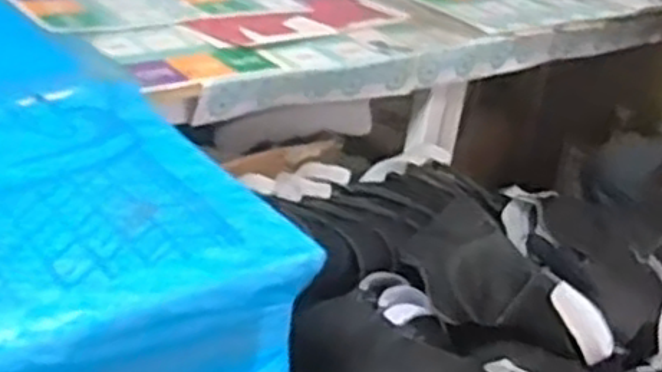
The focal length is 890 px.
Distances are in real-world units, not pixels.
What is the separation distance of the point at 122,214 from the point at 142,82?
33.9 cm

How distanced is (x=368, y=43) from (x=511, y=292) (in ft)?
1.537

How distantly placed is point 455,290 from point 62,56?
598 mm

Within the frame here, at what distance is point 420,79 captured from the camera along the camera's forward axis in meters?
1.447

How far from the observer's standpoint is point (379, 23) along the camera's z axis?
1501 mm

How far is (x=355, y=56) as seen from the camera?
53.72 inches

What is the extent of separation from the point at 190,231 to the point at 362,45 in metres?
0.651

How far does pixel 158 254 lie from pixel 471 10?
98.9cm

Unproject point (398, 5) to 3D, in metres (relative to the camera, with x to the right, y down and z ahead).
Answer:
(0.120, -0.326, 1.624)

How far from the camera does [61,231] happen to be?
0.805 m

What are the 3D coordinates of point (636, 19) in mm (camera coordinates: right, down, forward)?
(578, -316, 1735)

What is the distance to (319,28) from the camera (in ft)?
4.674

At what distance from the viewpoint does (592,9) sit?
1671 millimetres

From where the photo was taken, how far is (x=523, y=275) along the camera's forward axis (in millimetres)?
1154

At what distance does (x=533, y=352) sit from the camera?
1.226m

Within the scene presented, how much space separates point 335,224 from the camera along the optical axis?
1212mm

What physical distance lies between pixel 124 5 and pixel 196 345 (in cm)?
80.9

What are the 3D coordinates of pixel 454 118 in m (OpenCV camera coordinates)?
(0.214, -0.118, 1.578)
